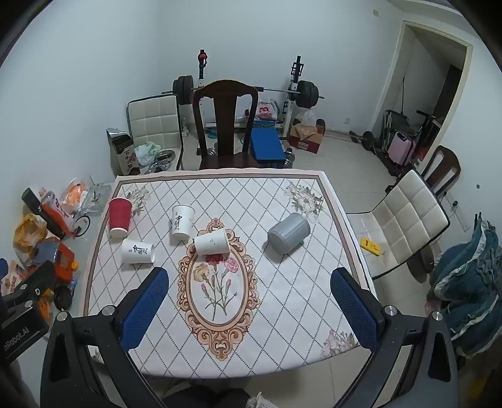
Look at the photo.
[request] If the red ribbed cup at (119, 217) and the white padded chair at (405, 219) were towed in a line straight toward the camera, would the white padded chair at (405, 219) be in front?
[reply] No.
[request] Which edge should a side-to-side scan start from, right or left, if the white padded chair at (405, 219) is meant to come ahead of the red ribbed cup at (119, 217)?
[reply] Right.
[request] Sweeping your gaze up the frame from its lower edge, which would you notice first, the dark wooden chair at (224, 125) or the white padded chair at (405, 219)?
[reply] The white padded chair.
[request] Assuming they are the same real size, which would fill more of this camera's frame, the plain white cup at (212, 241) or the dark wooden chair at (224, 125)?
[reply] The plain white cup.
[request] Which direction, right or left as seen by the camera, moves the red ribbed cup at (119, 217) horizontally farther from the white padded chair at (405, 219)?
[reply] Left.
[request] If the white padded chair at (405, 219) is ranked as more distant from the camera than the plain white cup at (212, 241), is that ranking wrong or correct?
[reply] Correct.
